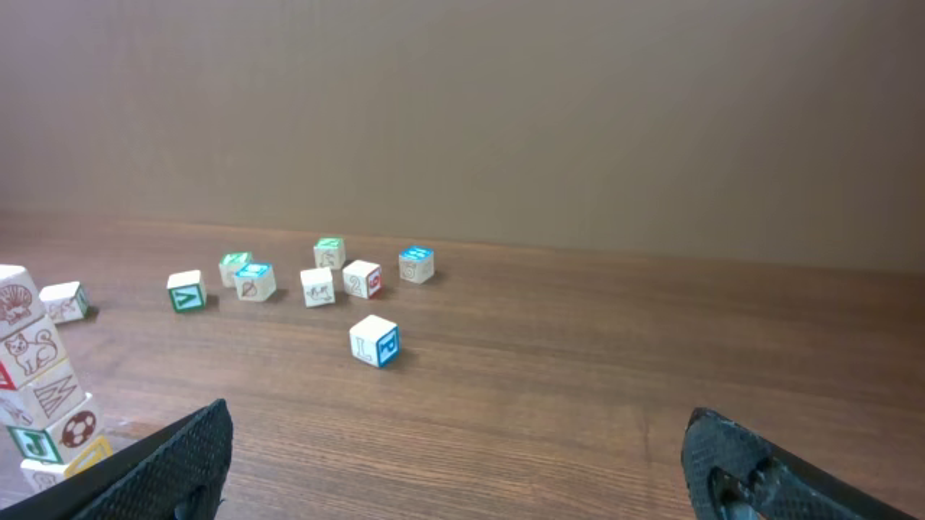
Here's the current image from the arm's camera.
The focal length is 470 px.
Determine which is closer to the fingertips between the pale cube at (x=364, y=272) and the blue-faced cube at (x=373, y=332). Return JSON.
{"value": "blue-faced cube"}

